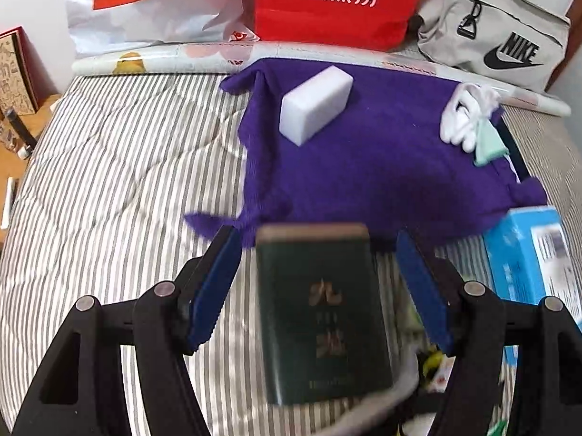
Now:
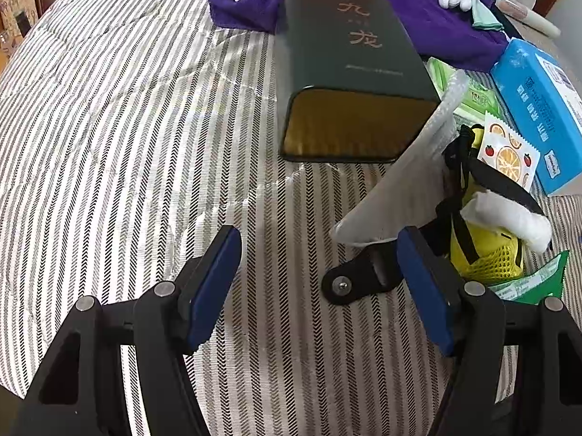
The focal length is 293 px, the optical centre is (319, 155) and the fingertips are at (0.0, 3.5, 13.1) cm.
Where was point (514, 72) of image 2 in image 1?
[505, 249]
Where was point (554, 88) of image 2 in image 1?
[539, 274]
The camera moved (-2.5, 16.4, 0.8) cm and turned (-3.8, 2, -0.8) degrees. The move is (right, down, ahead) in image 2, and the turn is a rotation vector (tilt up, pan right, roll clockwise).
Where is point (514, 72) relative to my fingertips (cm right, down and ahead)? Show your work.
Same point in image 1: (505, 249)
Lens distortion: too large to triangulate
Depth ~ 24.1 cm
Right of the camera ~ 19.9 cm
Down from the camera ~ -8.5 cm
From the fingertips = (right, down, depth) - fingertips = (19.9, -8.5, 24.1) - (0.0, 3.5, 13.1) = (19.9, -12.0, 11.0) cm
Would the fingertips close on that exact spot? no
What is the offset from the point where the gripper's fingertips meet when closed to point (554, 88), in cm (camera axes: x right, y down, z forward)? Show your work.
Same point in image 1: (539, 274)
Lens distortion: too large to triangulate
Depth ~ 20.2 cm
Right of the camera ~ 21.9 cm
Down from the camera ~ -6.3 cm
From the fingertips = (right, down, depth) - fingertips = (21.9, -6.3, 20.2) - (0.0, 3.5, 13.1) = (21.9, -9.8, 7.1) cm
Would the fingertips close on that exact spot? no
